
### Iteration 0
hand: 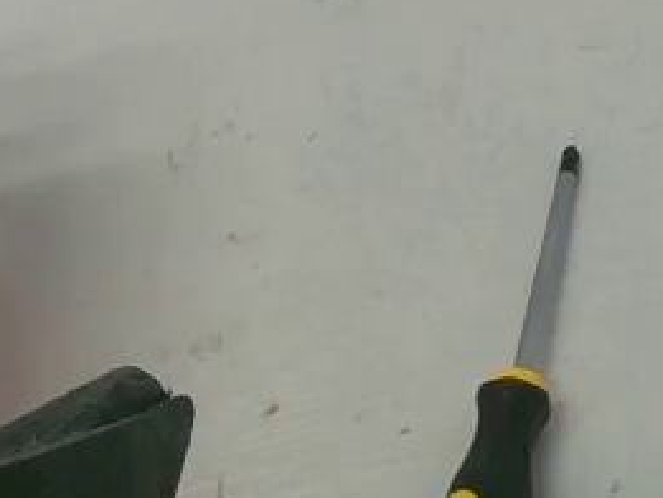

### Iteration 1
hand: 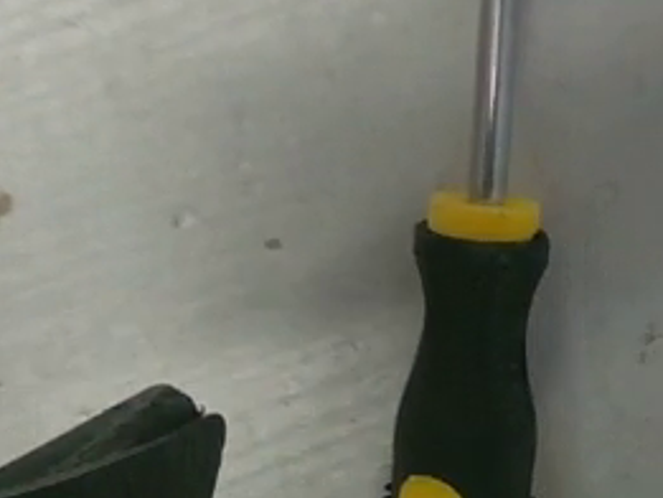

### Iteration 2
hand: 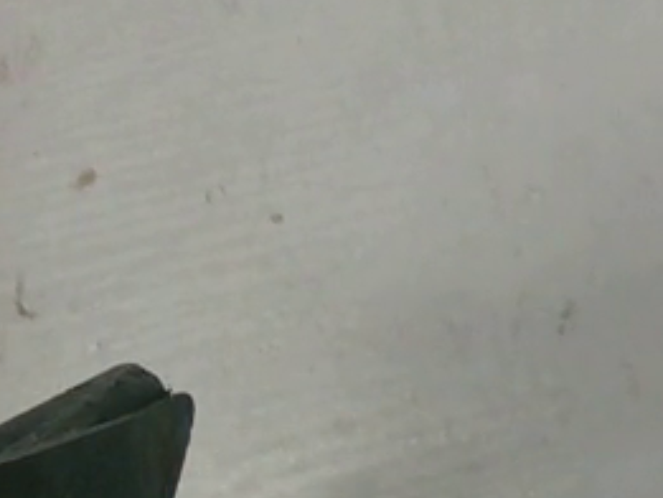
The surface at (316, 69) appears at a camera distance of 24 cm.
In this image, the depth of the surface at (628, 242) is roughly 21 cm.
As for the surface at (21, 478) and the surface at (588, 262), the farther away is the surface at (588, 262).
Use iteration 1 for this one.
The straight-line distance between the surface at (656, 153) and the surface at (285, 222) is 6 cm.
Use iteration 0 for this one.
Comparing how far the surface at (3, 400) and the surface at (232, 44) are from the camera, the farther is the surface at (232, 44).
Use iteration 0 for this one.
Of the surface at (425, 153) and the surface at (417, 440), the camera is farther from the surface at (425, 153).
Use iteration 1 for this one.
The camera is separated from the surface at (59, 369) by 19 cm.
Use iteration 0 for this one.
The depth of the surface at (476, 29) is 42 cm.
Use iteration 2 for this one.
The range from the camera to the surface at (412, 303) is 22 cm.
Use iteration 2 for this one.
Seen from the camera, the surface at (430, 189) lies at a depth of 23 cm.
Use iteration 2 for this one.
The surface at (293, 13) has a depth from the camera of 24 cm.
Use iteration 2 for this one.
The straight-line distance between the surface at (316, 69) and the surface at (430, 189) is 4 cm.
